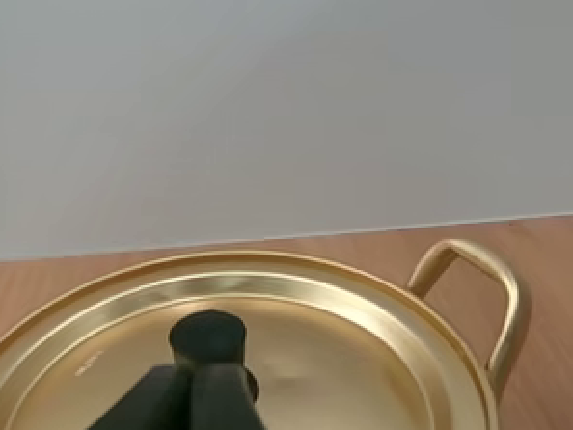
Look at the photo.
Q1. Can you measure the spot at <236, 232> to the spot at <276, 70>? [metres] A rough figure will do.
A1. I get 0.10 m.

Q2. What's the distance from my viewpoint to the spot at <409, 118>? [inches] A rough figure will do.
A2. It's 17 in away.

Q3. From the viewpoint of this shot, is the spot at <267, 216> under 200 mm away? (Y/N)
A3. N.

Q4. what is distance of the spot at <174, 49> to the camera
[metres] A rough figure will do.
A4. It's 0.38 m away.

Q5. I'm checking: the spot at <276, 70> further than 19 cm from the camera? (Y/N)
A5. Y.

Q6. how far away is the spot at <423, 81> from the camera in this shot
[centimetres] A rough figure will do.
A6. Roughly 41 cm.

